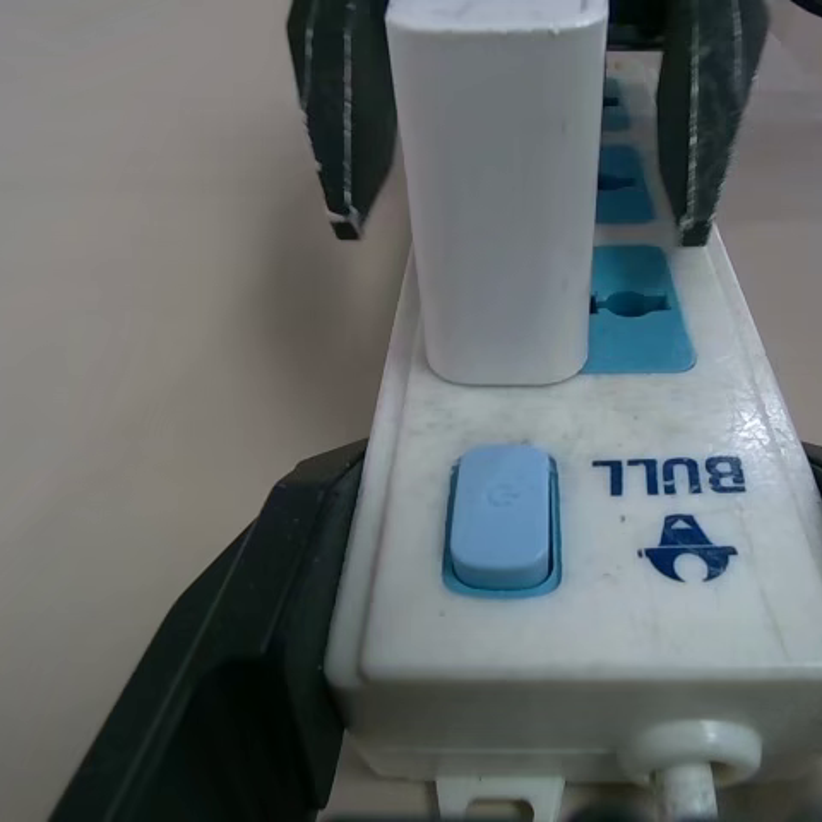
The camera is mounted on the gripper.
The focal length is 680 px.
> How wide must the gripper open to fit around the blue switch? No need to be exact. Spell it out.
twelve millimetres
